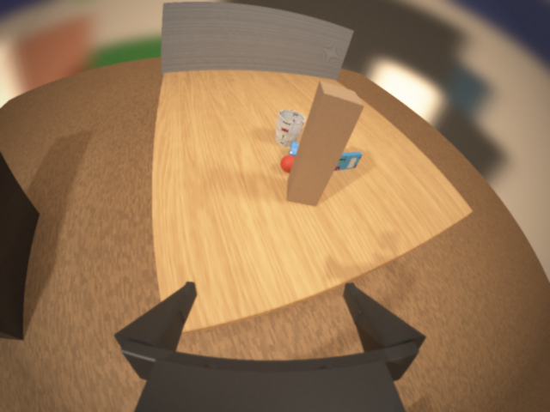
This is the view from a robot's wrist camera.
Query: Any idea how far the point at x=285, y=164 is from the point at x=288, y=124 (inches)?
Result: 4.5 inches.
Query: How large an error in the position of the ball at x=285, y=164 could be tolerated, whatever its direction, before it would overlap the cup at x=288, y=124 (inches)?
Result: 2.9 inches.
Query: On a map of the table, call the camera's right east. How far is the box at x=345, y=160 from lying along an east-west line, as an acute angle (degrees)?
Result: 24°.
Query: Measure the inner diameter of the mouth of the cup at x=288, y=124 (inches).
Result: 2.6 inches.
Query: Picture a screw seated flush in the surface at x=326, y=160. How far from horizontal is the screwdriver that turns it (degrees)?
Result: 0°.
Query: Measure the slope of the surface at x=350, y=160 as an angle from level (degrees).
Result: 89°.
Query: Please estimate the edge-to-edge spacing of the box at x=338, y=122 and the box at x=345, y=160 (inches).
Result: 3.1 inches.
